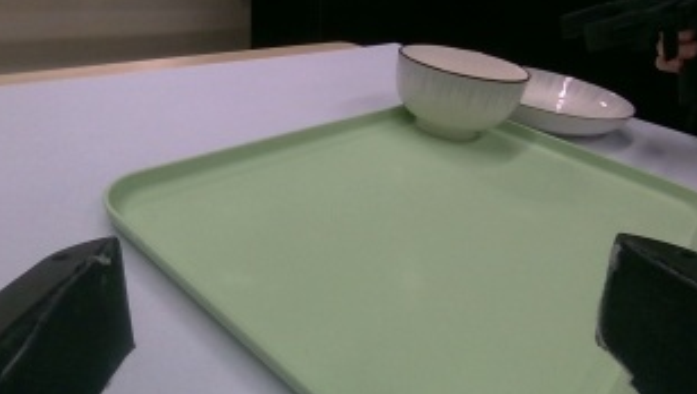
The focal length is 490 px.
[INFO] nearest pick (the spot at x=311, y=130, the spot at x=322, y=218): the spot at x=322, y=218
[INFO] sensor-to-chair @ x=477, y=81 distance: not visible
[INFO] tray visible: yes
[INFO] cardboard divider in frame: no
[INFO] the spot at x=422, y=361 z-depth: 20.9 centimetres
[INFO] camera depth of the bowl @ x=460, y=89: 39.9 centimetres
